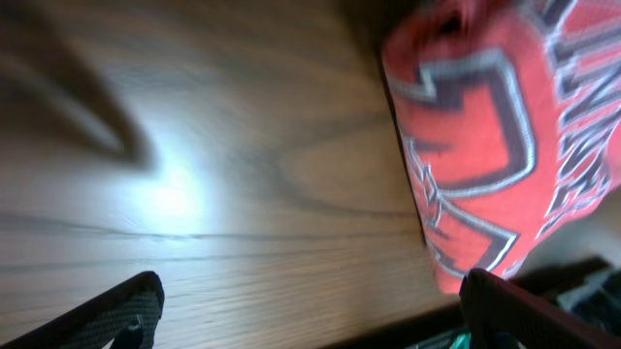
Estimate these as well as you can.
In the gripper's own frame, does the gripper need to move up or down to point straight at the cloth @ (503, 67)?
up
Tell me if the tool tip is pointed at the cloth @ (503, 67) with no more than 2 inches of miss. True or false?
false
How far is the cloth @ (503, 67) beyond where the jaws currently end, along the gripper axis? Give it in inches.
1.4
